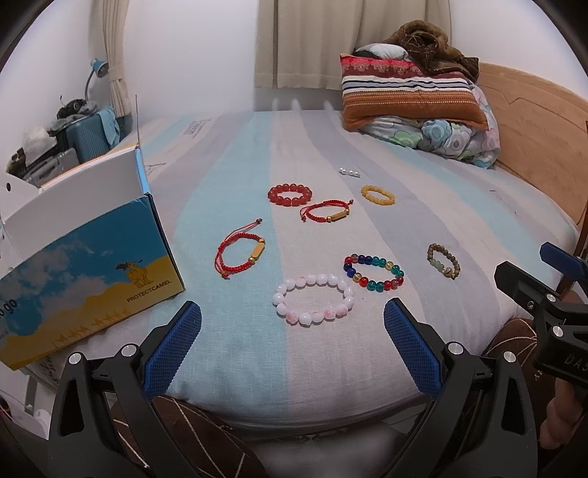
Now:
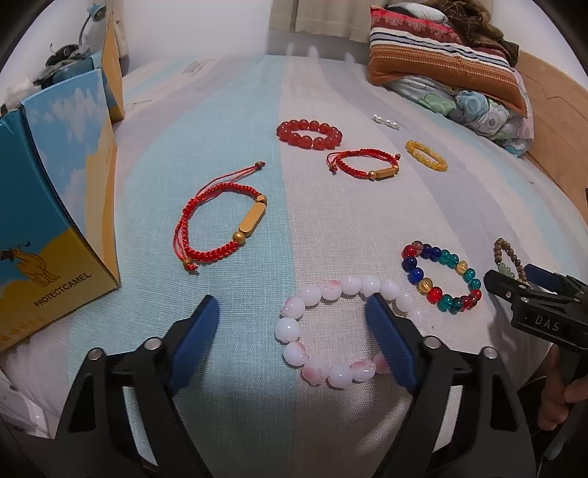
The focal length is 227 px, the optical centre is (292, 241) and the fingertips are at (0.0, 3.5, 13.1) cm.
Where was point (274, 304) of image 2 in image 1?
[272, 289]
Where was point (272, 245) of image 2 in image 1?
[269, 263]
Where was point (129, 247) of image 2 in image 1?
[187, 269]
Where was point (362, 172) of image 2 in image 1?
[322, 218]
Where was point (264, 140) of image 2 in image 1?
[261, 202]
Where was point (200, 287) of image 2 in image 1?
[232, 284]
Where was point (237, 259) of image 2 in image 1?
[251, 270]
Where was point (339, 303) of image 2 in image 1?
[306, 288]
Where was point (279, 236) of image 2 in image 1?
[273, 259]
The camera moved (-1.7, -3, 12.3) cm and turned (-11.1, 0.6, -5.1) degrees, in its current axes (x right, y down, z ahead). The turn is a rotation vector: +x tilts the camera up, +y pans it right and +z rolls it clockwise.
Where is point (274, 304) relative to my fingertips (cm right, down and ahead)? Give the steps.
Match in image 1: (272, 289)
Lens distortion: small
Without the rotation = (272, 289) rotated by (11.1, -0.6, 5.1) degrees = (268, 242)
Disparity in y = 242 - 304 = -62 px
Pixels from centre = 242 - 241 = 1 px
Depth = (focal length * move down - pixels from centre * move ahead) / disparity = (227 * (-3) - 1 * 12.3) / (-62) = (-681 - 12.3) / (-62) = -693.3 / (-62) = 11.2 cm
Right of the camera = (x - centre x) * depth / focal length = (274 - 292) * 11.2 / 227 = -0.9 cm
Down from the camera = (y - centre y) * depth / focal length = (304 - 241) * 11.2 / 227 = 3.1 cm
Offset = (right, down, depth) - fingertips = (-0.9, 3.1, 11.2) - (0.0, 3.5, 13.1) = (-0.9, -0.4, -1.9) cm
Between the fingers? yes
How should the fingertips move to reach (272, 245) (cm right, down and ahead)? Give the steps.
Match in image 1: (269, 263)
Lens distortion: small
Without the rotation = (269, 263) rotated by (11.1, -0.6, 5.1) degrees = (267, 217)
Disparity in y = 217 - 245 = -28 px
Pixels from centre = 217 - 241 = -24 px
Depth = (focal length * move down - pixels from centre * move ahead) / disparity = (227 * (-3) - (-24) * 12.3) / (-28) = (-681 - (-295.2)) / (-28) = -385.8 / (-28) = 13.8 cm
Right of the camera = (x - centre x) * depth / focal length = (272 - 292) * 13.8 / 227 = -1.2 cm
Down from the camera = (y - centre y) * depth / focal length = (245 - 241) * 13.8 / 227 = 0.2 cm
Offset = (right, down, depth) - fingertips = (-1.2, 0.2, 13.8) - (0.0, 3.5, 13.1) = (-1.2, -3.3, 0.7) cm
Between the fingers? no
